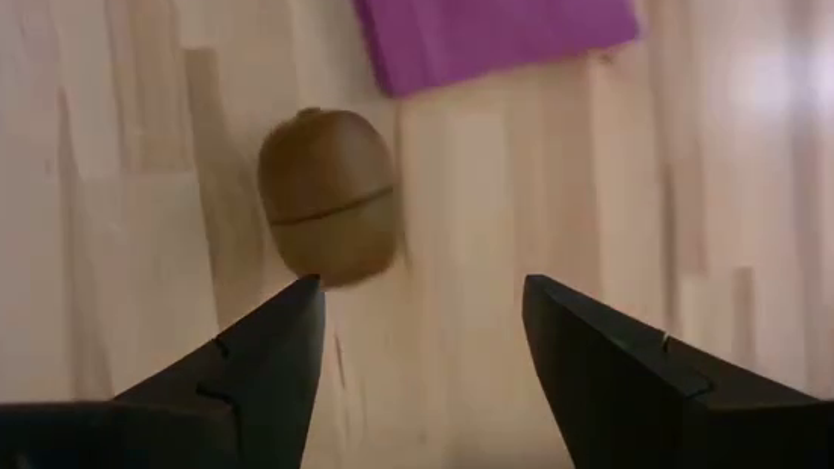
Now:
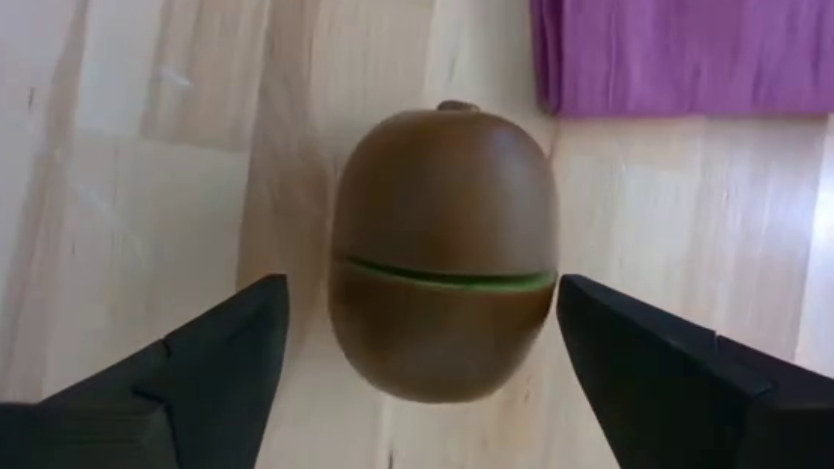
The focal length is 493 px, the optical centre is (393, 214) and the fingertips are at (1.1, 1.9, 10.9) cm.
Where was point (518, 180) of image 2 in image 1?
[359, 149]
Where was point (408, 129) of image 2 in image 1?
[286, 132]
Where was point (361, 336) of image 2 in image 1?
[298, 262]
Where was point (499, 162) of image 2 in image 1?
[343, 142]
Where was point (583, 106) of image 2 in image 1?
[407, 87]
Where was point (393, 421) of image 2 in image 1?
[330, 308]
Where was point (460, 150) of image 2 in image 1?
[321, 138]
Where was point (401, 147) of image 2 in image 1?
[286, 143]
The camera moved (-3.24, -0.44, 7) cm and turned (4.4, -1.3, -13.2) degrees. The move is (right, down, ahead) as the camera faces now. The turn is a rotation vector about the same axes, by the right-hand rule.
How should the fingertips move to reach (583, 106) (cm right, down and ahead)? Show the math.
Match in image 1: (407, 87)
Lens distortion: small
Corrected for the turn = (407, 87) rotated by (-4.4, 1.3, 13.2) degrees = (442, 134)
Shift in x = 442 - 583 = -141 px
Pixels from centre = 442 - 393 = 49 px
Depth = (focal length · move right - pixels from centre · move ahead) / shift = (493 · (-3.24) - 49 · 7) / (-141) = (-1597.32 - 343) / (-141) = -1940.32 / (-141) = 13.8 cm
Right of the camera = (x - centre x) · depth / focal length = (583 - 393) · 13.8 / 493 = 5.3 cm
Down from the camera = (y - centre y) · depth / focal length = (106 - 214) · 13.8 / 493 = -3.0 cm
Offset = (right, down, depth) - fingertips = (5.3, -3.0, 13.8) - (1.1, 1.9, 10.9) = (4.2, -4.9, 2.9) cm
Between the fingers? no
